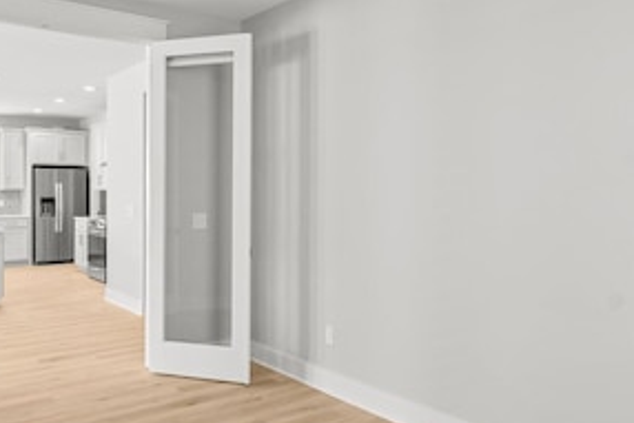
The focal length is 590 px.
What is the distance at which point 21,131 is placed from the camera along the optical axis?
10304 mm

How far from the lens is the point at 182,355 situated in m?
4.20

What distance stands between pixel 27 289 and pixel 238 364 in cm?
492

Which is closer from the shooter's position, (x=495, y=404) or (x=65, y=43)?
(x=495, y=404)

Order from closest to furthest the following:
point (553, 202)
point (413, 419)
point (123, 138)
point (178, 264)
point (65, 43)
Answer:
point (553, 202) < point (413, 419) < point (178, 264) < point (65, 43) < point (123, 138)

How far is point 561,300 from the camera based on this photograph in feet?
9.28

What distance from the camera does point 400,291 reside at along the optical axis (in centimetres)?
356

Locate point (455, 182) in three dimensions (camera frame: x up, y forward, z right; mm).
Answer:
(164, 3252, 732)

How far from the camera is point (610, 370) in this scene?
8.77 feet

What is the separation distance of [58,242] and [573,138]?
9.71 m

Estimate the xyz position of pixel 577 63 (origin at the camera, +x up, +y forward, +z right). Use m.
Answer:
(0.68, 2.75, 1.16)

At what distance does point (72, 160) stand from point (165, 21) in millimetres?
7214

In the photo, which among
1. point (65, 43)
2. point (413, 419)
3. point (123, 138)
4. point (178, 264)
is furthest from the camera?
point (123, 138)

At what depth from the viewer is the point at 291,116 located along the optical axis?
4289 mm

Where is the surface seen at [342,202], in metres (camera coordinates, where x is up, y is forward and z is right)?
(0.07, 3.93, 0.15)

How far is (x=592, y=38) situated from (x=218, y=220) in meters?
2.69

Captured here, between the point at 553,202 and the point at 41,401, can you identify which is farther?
the point at 41,401

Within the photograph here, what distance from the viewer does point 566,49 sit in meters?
2.78

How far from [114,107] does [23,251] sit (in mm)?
4812

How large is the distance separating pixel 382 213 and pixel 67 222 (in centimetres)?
851

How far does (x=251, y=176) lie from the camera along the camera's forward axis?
14.2 ft

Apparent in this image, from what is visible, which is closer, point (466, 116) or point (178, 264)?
point (466, 116)

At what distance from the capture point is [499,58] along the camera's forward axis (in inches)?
120
